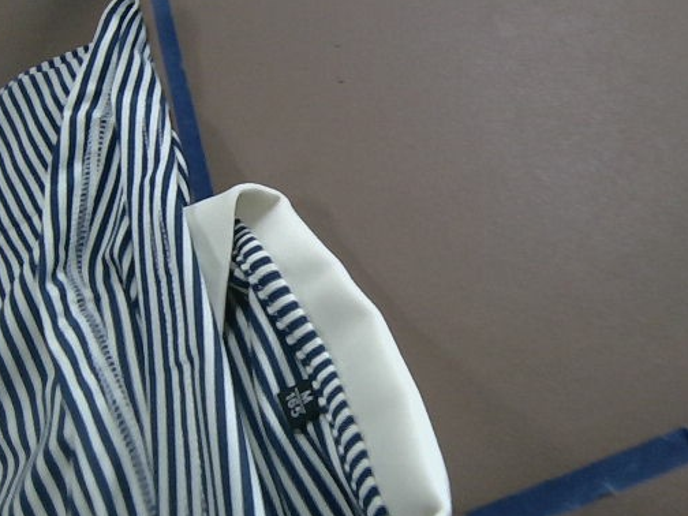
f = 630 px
1. How far is point [141, 403] from me, looking through this camera?
a) 21.3 centimeters
b) 40.4 centimeters
c) 76.5 centimeters
a)
2. Which object, point [152, 19] or point [534, 436], has more distance to the camera?
a) point [152, 19]
b) point [534, 436]
a)
3. whats closer to the camera point [202, 295] or point [422, 153]
a) point [422, 153]
b) point [202, 295]
b)
4. Point [560, 430] is how far from the camera?
a) 19.2 centimeters
b) 4.7 centimeters
c) 38.7 centimeters
d) 9.5 centimeters
a)
